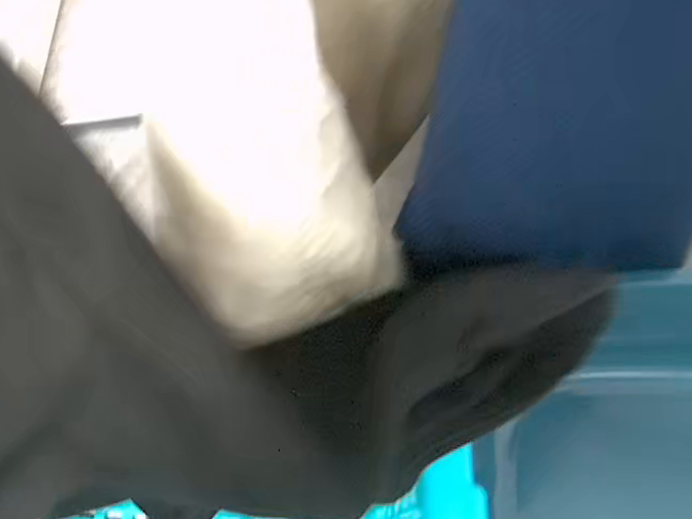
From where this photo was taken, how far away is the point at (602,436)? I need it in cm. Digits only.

32.8

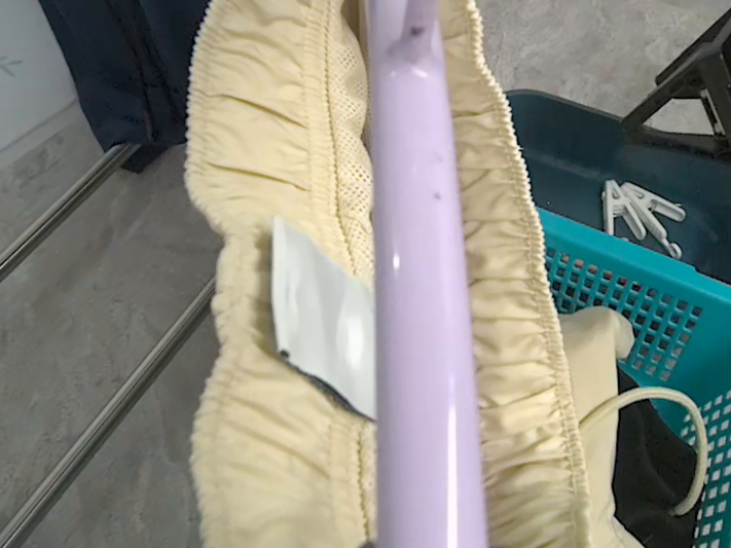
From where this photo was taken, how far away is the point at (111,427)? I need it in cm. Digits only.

53.6

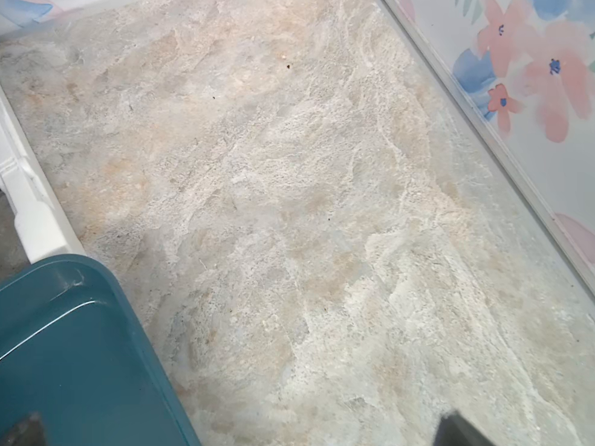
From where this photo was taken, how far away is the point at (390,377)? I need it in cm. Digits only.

32.9

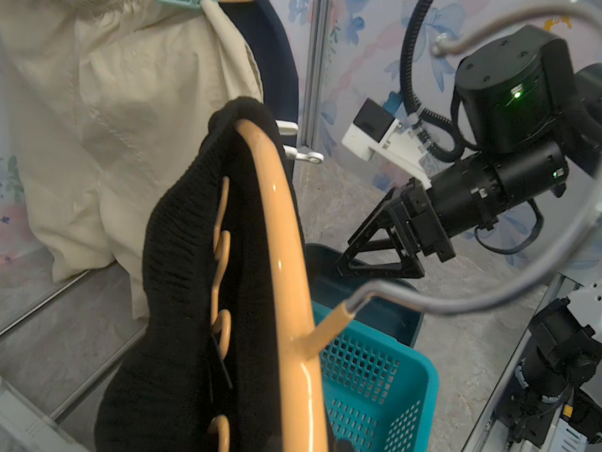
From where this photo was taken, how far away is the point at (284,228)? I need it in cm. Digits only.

11.8

